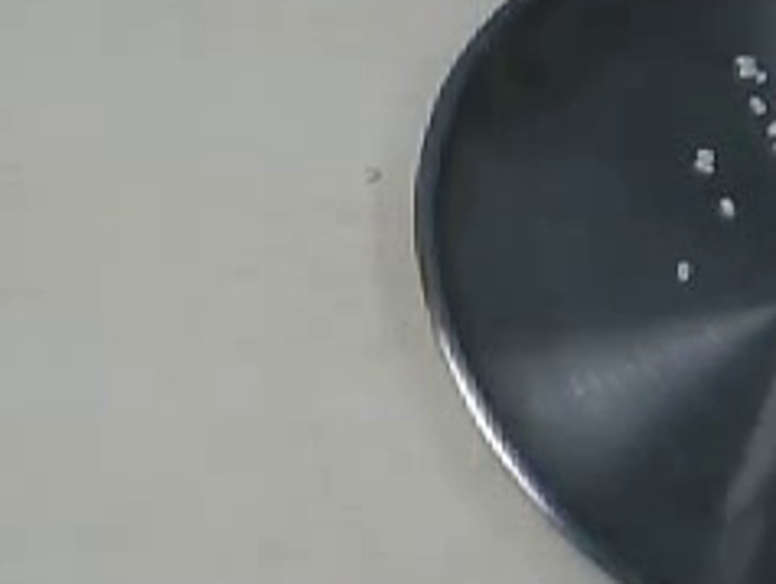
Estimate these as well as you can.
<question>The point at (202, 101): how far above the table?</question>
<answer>approx. 0.000 m</answer>
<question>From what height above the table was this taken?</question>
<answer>approx. 0.306 m</answer>
